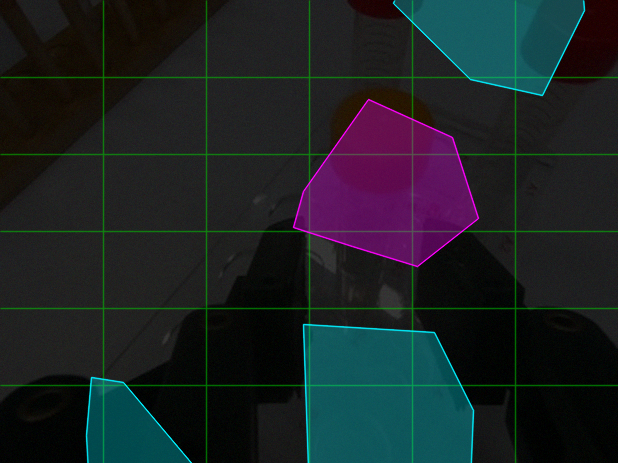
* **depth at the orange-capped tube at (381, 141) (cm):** 8.0
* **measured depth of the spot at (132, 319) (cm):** 19.1
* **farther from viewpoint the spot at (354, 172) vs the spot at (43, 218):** spot at (43, 218)
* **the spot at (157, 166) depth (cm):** 23.9
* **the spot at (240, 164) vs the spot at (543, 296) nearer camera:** spot at (543, 296)
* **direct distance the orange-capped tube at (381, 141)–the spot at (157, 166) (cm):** 18.9
